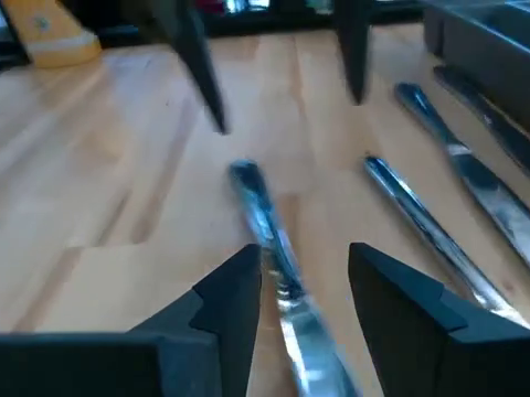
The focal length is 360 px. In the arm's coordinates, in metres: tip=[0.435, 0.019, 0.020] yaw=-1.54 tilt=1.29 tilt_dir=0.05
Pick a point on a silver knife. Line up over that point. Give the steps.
Silver knife: pixel (322, 378)
Spot straight below the gripper: (310, 329)
Offset right in the image ≈ 0.002 m
Offset up in the image ≈ -0.018 m
Image right, in the arm's axes = (cos(yaw), sin(yaw)) = (cos(-1.54), sin(-1.54)) = (0.031, -1.000)
Image up, in the arm's axes = (-sin(yaw), cos(yaw)) = (1.000, 0.031)
Move = offset right · image right + offset up · image up = 0.002 · (0.031, -1.000) + (-0.018) · (1.000, 0.031) = (-0.018, -0.003) m
Target = tip + move = (0.435, 0.019) + (-0.018, -0.003) = (0.417, 0.016) m
Distance to move = √((-0.018)² + (-0.003)²) = 0.018 m
Lined up before the move (within 0.02 m)? 0.018 < 0.02, so yes
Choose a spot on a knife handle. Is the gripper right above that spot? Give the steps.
Knife handle: pixel (411, 95)
Spot straight below the gripper: (310, 329)
Offset right in the image ≈ 0.094 m
Offset up in the image ≈ 0.196 m
Image right, in the arm's axes = (cos(yaw), sin(yaw)) = (cos(-1.54), sin(-1.54)) = (0.031, -1.000)
Image up, in the arm's axes = (-sin(yaw), cos(yaw)) = (1.000, 0.031)
Move = offset right · image right + offset up · image up = 0.094 · (0.031, -1.000) + 0.196 · (1.000, 0.031) = (0.199, -0.088) m
Target = tip + move = (0.435, 0.019) + (0.199, -0.088) = (0.634, -0.069) m
Distance to move = √(0.199² + (-0.088)²) = 0.218 m
Lined up (within 0.02 m)? 0.218 ≥ 0.02, so no
